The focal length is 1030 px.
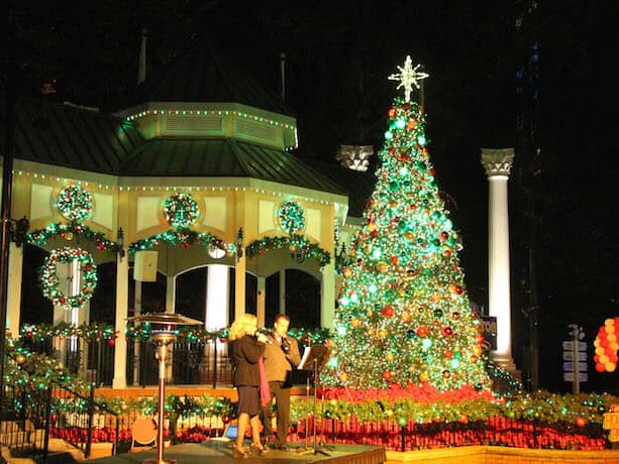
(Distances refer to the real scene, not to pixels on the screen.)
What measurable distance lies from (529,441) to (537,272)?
29.2m

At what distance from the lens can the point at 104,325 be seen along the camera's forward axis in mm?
20179

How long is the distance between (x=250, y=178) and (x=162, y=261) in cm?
537

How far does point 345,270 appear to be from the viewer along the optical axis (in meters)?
20.7

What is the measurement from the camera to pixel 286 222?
22.1 meters

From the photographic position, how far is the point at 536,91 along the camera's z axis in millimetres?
44624

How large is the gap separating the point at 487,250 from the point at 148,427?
1225 inches

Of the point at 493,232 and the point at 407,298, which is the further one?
the point at 493,232

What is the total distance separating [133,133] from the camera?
76.0ft

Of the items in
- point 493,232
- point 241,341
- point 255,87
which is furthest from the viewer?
point 493,232

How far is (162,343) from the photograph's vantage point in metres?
11.6

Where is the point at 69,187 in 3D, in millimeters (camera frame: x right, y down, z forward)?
(-4717, -882, 20345)

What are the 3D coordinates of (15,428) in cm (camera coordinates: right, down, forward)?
(-463, 310, 1636)

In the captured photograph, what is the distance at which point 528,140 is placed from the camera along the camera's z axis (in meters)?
43.5

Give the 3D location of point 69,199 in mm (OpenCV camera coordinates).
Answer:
(-4703, -642, 20283)

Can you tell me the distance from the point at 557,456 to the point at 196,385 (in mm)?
7799

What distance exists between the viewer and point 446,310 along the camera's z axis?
65.3 feet

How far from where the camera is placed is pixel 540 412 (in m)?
17.4

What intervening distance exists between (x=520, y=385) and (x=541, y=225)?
1634 cm

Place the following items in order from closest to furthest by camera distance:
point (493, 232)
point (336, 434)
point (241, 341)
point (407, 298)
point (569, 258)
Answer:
point (241, 341) → point (336, 434) → point (407, 298) → point (493, 232) → point (569, 258)

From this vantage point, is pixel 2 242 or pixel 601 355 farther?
pixel 601 355

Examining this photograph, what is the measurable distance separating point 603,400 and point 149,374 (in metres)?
9.69

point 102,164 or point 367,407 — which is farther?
point 102,164
